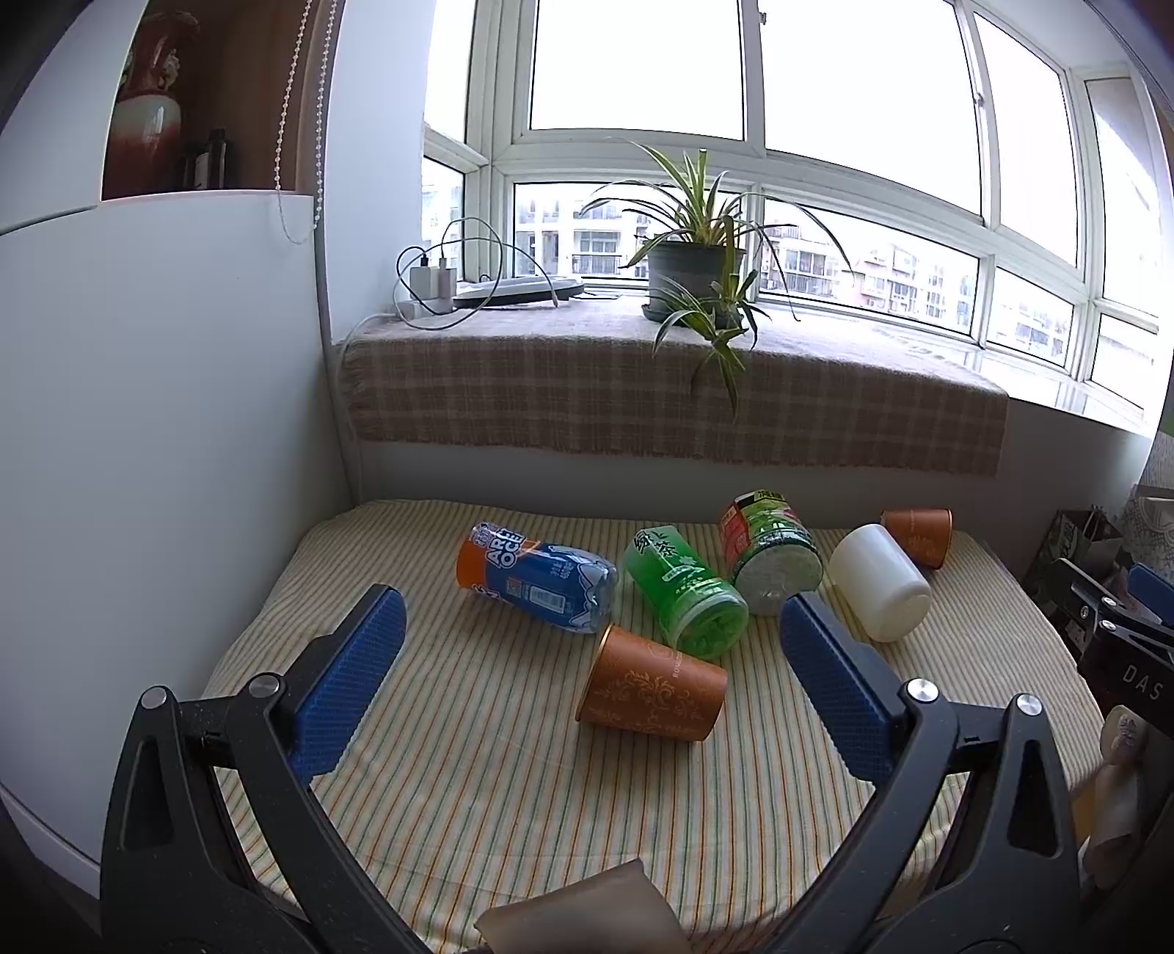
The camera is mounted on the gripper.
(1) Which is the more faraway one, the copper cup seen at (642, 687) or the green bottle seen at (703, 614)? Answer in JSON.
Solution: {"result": "green bottle"}
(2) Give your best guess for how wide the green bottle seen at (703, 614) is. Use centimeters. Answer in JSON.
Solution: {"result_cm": 5.5}
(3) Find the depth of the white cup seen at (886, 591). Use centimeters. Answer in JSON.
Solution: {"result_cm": 30.9}
